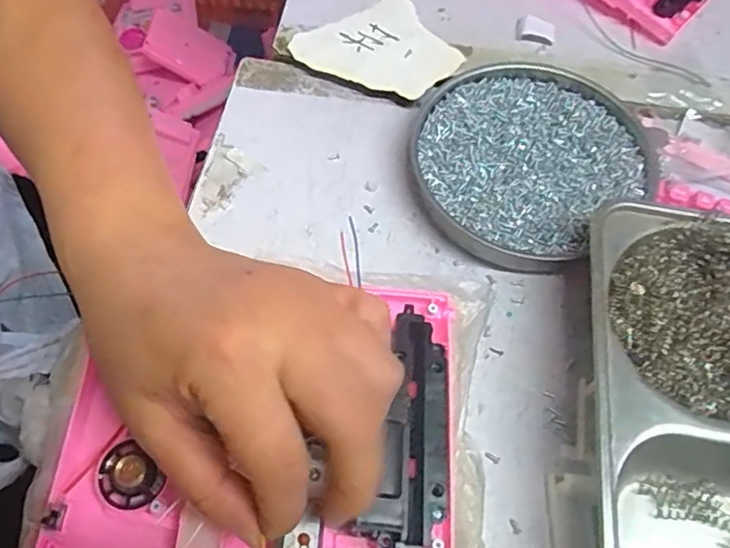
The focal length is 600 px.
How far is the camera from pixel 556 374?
32.0 centimetres

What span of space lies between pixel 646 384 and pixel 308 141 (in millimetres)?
231

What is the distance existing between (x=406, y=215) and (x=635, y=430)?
0.536 feet

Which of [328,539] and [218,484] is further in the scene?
[328,539]

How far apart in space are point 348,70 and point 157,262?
22.8cm

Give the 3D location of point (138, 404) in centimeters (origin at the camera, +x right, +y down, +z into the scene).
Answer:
(-7.7, 4.4, 19.9)

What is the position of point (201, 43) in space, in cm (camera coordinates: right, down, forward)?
(-31.0, -43.7, 111.4)

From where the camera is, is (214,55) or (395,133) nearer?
(395,133)

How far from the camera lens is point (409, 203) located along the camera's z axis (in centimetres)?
36.0

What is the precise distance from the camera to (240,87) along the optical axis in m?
0.393

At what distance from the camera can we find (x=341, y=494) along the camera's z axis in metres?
0.201

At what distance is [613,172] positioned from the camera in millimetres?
358

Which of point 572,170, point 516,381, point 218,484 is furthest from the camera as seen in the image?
point 572,170

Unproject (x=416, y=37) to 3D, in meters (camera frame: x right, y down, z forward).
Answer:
(0.035, -0.161, 0.411)

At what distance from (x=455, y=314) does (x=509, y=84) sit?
0.176 meters

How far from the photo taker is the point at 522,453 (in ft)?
0.981

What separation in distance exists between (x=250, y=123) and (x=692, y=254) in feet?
0.852

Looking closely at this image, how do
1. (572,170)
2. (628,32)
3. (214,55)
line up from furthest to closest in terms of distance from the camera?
(214,55) → (628,32) → (572,170)

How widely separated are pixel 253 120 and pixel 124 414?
0.762 feet

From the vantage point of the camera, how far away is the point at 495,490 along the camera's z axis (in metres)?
0.292

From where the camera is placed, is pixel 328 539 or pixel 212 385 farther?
pixel 328 539

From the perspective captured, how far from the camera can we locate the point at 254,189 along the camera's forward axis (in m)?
0.359

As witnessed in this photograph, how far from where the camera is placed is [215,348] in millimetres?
181
